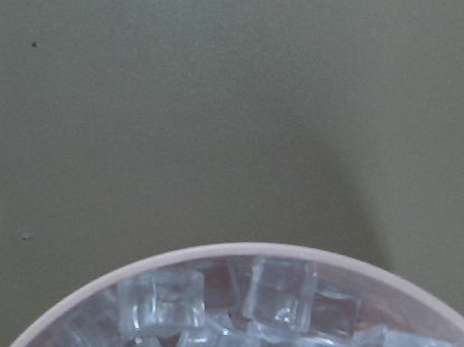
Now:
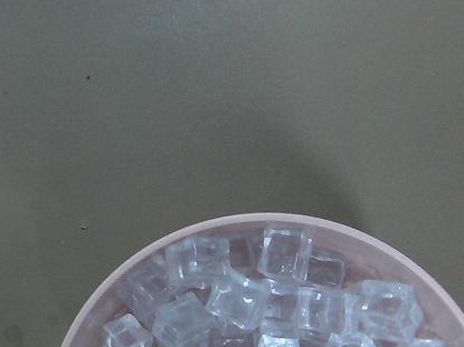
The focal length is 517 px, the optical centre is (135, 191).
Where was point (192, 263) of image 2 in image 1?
[150, 309]
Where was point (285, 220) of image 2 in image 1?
[282, 254]
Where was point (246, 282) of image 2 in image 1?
[226, 332]
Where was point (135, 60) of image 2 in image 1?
[96, 24]
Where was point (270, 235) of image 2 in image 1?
[261, 264]
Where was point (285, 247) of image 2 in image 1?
[282, 281]
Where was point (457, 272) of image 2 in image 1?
out of view
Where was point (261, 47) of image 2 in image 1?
[258, 10]
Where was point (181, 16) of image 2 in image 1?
out of view
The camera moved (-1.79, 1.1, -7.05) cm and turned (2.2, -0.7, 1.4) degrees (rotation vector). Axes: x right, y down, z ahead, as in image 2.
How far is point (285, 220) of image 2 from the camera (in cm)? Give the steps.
Match in image 1: (282, 254)
Lens distortion: small
Corrected for the turn = (282, 254) rotated by (-2.2, 0.7, -1.4) degrees = (291, 271)
Disparity in y = 271 - 220 = 51 px
Pixels from centre = 271 - 191 = 80 px
Depth = (focal length * move down - pixels from centre * move ahead) / disparity = (517 * 1.1 - 80 * (-7.05)) / 51 = (568.7 - (-564)) / 51 = 1132.7 / 51 = 22.2 cm
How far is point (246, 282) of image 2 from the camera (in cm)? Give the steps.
Match in image 1: (226, 332)
Lens distortion: small
Corrected for the turn = (226, 332) rotated by (-2.2, 0.7, -1.4) degrees = (237, 352)
Disparity in y = 352 - 282 = 70 px
Pixels from centre = 352 - 191 = 161 px
Depth = (focal length * move down - pixels from centre * move ahead) / disparity = (517 * 1.1 - 161 * (-7.05)) / 70 = (568.7 - (-1135.05)) / 70 = 1703.75 / 70 = 24.3 cm
